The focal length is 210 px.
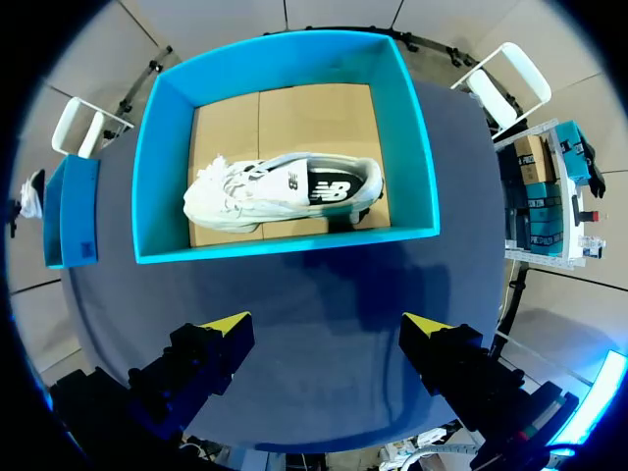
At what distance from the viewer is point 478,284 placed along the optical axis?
0.360 meters

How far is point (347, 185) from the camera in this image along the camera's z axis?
28.2 cm

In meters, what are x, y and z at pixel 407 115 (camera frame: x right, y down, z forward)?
(0.101, -0.159, 0.211)

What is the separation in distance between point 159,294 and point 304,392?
373 millimetres

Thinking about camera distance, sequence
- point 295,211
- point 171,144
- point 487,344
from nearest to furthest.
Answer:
point 295,211 → point 171,144 → point 487,344

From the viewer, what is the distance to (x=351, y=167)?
0.252 metres

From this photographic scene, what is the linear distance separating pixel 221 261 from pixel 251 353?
18.8cm

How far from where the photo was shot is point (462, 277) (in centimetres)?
35.6

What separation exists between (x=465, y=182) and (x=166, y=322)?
705mm

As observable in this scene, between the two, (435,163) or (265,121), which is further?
(435,163)

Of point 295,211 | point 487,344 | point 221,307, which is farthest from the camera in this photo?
point 487,344

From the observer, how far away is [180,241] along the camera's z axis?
287mm

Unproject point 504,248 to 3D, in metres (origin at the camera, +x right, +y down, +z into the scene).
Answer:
(0.427, 0.017, 0.361)

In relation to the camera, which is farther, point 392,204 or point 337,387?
point 337,387

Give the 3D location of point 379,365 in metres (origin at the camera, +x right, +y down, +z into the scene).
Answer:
(0.105, 0.252, 0.357)

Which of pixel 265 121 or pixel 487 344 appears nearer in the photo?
pixel 265 121

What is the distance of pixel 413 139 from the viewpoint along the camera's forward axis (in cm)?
21.2

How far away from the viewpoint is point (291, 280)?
335 mm

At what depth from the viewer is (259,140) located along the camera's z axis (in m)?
0.313

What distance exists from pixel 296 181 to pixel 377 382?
1.374 ft

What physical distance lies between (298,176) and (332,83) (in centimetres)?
25.0

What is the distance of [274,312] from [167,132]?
36.4 centimetres

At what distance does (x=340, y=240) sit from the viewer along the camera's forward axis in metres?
0.194
